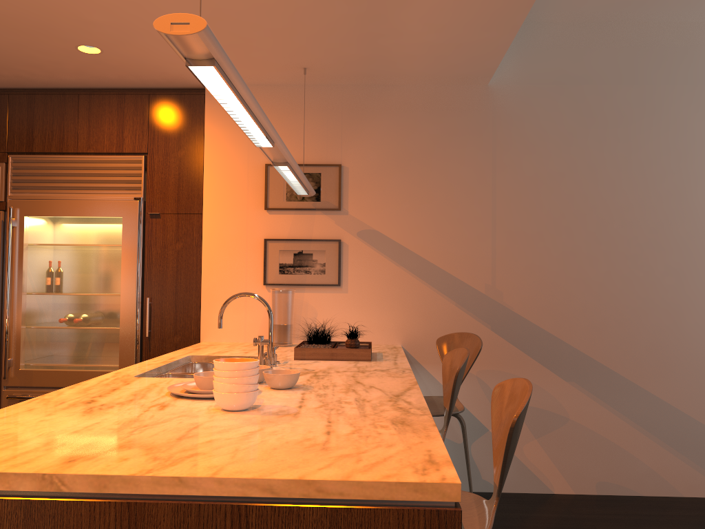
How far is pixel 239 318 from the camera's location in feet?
12.9

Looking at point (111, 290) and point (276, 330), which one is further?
point (111, 290)

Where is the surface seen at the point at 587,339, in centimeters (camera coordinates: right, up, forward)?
(148, -47, 385)

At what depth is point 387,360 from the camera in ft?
10.1

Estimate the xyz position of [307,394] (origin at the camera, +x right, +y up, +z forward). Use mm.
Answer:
(-156, -450, 2115)

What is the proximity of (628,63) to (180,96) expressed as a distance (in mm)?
2912

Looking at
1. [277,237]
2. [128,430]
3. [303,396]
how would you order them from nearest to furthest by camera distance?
[128,430] < [303,396] < [277,237]

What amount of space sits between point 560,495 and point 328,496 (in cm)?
309

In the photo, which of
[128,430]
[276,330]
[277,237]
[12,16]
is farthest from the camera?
[277,237]

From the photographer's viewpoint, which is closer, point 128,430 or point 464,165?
point 128,430

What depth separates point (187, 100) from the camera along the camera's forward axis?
13.2ft

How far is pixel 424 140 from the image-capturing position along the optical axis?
393 cm

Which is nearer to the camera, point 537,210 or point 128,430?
point 128,430

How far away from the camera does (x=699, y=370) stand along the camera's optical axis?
150 inches

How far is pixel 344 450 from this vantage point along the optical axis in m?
1.40

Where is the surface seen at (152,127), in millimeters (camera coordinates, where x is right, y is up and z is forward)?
(-1324, 909, 4041)

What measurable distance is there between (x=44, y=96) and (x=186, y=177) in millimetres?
1109

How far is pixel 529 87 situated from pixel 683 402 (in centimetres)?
221

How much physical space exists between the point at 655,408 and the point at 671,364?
0.98 ft

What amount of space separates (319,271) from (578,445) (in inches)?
77.4

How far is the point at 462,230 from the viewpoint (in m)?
3.90

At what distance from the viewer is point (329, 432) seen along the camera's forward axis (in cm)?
157

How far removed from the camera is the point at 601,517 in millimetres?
3443
